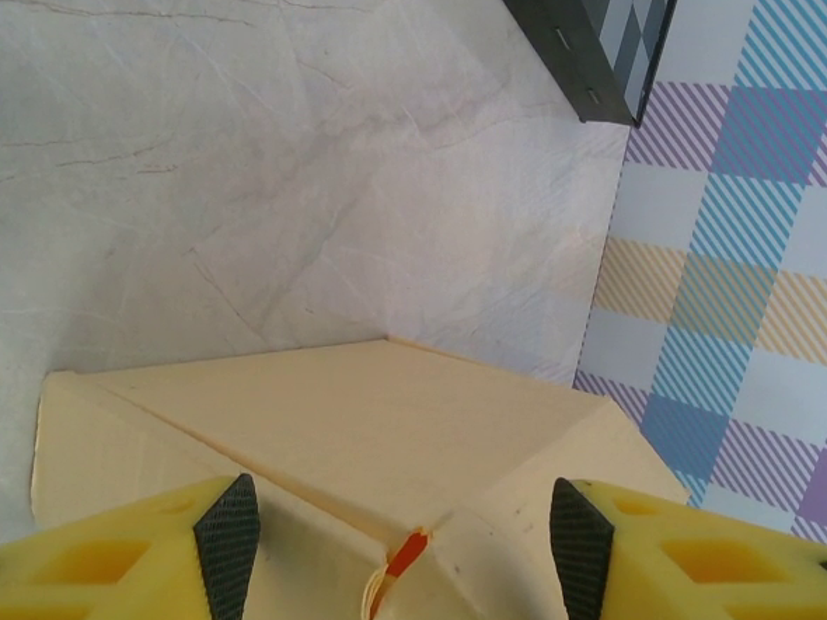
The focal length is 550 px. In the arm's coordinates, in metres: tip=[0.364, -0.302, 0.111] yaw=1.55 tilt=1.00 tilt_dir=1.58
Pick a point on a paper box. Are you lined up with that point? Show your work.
Paper box: pixel (376, 442)
Spot straight below the gripper: (388, 499)
Offset right in the image: about 0.025 m, ignoring height (the point only appears left of the landing spot because of the viewpoint)
Offset up in the image: about -0.014 m, ignoring height (the point only appears above the landing spot because of the viewpoint)
Image right, in the arm's axes = (cos(yaw), sin(yaw)) = (cos(1.55), sin(1.55)) = (0.021, 1.000)
Image up, in the arm's axes = (-sin(yaw), cos(yaw)) = (-1.000, 0.021)
Move = offset right * image right + offset up * image up = 0.025 * (0.021, 1.000) + (-0.014) * (-1.000, 0.021) = (0.015, 0.025) m
Target = tip + move = (0.364, -0.302) + (0.015, 0.025) = (0.379, -0.277) m
Distance to move = sqrt(0.015^2 + 0.025^2) = 0.029 m
Lined up (within 0.02 m)? 0.029 >= 0.02, so no
